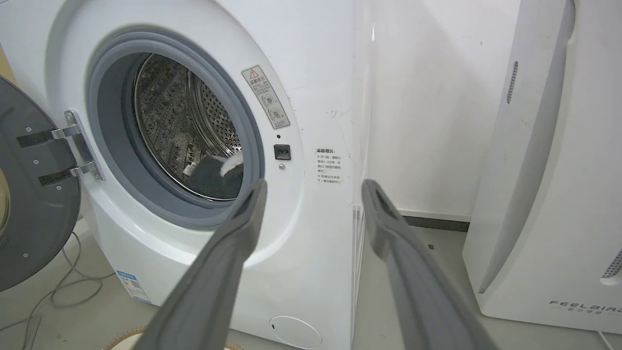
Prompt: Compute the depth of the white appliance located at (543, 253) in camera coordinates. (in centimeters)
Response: That's 43.6 cm.

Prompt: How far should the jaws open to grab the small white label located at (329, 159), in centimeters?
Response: Somewhere near 3.1 cm.

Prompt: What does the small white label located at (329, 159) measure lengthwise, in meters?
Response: Around 0.047 m, longest side.

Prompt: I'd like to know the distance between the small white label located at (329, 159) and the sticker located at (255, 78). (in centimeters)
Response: Approximately 13.6 cm.

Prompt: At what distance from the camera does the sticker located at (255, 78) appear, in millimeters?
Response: Close to 296 mm.

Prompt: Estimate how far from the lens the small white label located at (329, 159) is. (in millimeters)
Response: That's 295 mm.

